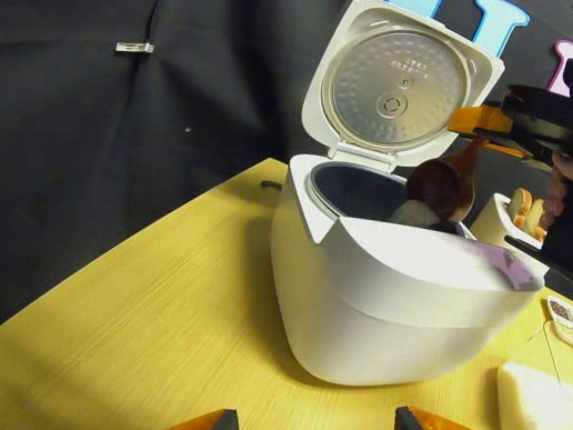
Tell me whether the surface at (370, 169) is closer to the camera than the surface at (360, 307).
no

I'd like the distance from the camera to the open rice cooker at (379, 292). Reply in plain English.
I'd say 9.3 inches.

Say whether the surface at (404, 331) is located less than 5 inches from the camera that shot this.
no

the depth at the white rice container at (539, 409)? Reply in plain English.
Maybe 10.7 inches.

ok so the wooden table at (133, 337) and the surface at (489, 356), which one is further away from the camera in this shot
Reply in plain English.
That would be the surface at (489, 356).

